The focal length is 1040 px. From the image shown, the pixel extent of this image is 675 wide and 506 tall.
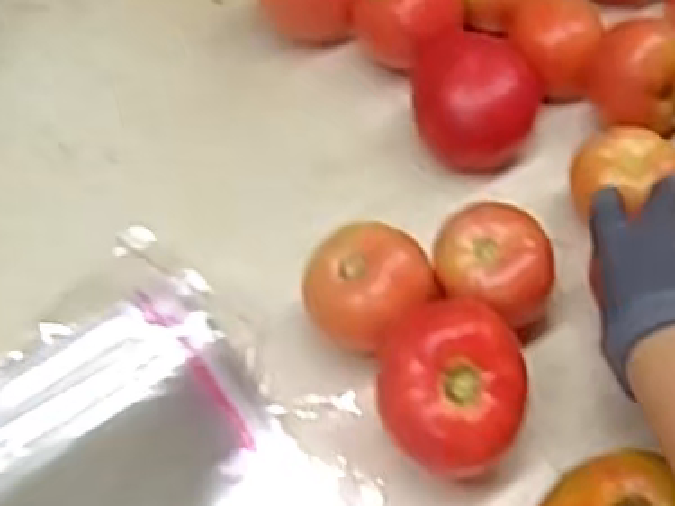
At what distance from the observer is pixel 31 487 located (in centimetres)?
60.5

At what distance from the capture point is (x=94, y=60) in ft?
2.641

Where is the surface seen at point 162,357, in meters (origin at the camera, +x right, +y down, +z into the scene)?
(-0.102, 0.062, 0.641)

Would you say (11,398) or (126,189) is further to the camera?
(126,189)

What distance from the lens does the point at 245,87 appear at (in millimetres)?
767

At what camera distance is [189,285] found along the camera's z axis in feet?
2.226

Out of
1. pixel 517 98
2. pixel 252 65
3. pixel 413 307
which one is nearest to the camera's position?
pixel 413 307

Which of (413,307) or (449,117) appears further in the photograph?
(449,117)

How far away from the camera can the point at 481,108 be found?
0.684 meters

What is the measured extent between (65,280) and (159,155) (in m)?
0.107

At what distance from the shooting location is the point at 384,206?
70.5 cm

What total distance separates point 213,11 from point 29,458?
14.77 inches

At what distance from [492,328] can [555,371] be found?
0.295 ft

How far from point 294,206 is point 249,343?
0.346ft

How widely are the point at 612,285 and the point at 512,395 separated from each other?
82 mm

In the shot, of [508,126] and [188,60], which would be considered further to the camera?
[188,60]

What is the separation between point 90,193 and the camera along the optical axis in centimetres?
74.0

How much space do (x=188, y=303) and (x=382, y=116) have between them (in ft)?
0.627

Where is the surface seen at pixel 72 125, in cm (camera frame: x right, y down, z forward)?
(-18.6, -9.2, 77.5)

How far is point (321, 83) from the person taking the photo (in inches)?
29.85

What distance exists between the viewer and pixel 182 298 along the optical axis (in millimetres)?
670

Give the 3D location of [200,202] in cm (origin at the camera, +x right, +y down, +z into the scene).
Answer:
(-9.0, -3.4, 72.1)

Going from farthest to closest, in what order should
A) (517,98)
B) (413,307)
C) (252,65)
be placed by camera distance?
1. (252,65)
2. (517,98)
3. (413,307)
